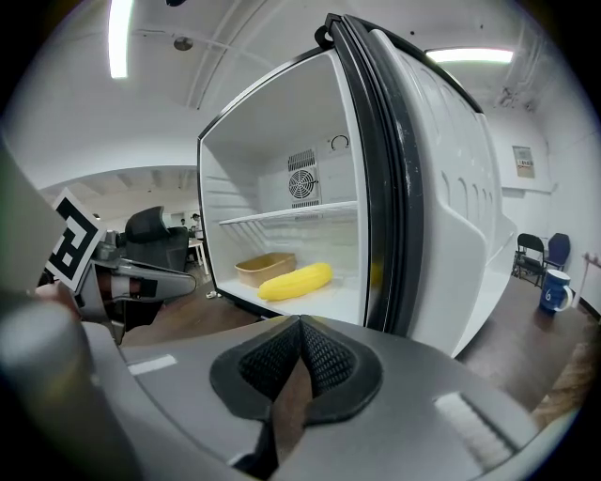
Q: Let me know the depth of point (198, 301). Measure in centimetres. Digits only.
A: 37.8
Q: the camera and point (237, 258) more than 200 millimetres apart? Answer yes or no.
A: Yes.
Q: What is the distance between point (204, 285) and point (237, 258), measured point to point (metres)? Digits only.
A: 0.240
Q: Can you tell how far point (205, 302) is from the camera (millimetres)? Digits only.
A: 373
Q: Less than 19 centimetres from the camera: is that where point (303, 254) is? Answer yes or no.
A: No.
